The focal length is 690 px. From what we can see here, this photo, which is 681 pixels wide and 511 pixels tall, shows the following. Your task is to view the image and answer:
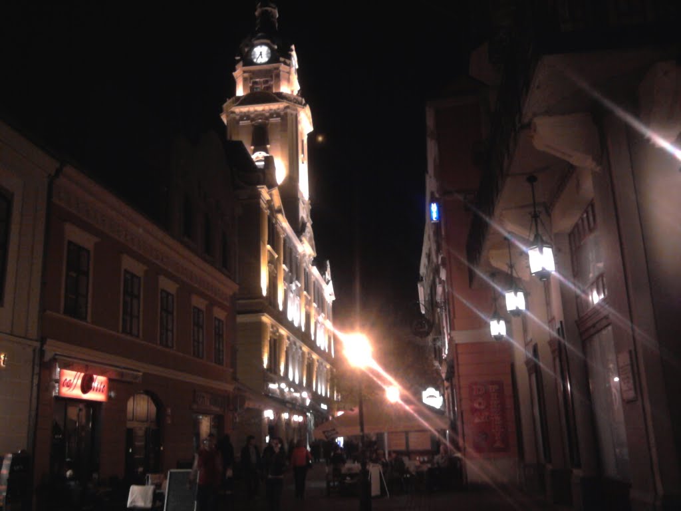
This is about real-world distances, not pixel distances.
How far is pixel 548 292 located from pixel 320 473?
22381 millimetres

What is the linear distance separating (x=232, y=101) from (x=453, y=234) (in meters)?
35.9

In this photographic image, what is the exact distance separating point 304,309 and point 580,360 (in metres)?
41.2

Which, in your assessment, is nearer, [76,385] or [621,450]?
[621,450]

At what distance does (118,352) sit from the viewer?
18125 mm

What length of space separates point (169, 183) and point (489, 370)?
13.1 metres

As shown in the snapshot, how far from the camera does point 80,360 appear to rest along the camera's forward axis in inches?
622

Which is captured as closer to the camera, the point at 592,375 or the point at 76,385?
the point at 592,375

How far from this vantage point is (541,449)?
17969 mm

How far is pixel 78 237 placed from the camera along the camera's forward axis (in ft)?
54.1

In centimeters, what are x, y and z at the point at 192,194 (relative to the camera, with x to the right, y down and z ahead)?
(-544, -224, 2531)

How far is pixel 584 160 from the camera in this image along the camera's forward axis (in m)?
9.38

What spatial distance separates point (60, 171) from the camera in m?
15.5

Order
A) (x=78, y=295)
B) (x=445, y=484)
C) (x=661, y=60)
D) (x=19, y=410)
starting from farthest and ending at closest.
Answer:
(x=445, y=484)
(x=78, y=295)
(x=19, y=410)
(x=661, y=60)

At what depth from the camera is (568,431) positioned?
13.8 meters

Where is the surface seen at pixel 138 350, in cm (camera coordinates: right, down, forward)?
(-566, 268, 1931)

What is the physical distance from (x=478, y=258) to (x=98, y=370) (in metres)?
10.1

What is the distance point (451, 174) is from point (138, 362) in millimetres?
14388

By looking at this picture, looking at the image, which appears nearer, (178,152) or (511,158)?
(511,158)

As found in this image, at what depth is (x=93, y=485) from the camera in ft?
50.6

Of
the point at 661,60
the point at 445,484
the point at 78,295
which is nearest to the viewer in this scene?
the point at 661,60

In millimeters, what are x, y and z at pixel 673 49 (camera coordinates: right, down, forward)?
(3718, -2299, 7688)

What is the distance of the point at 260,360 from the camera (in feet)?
123
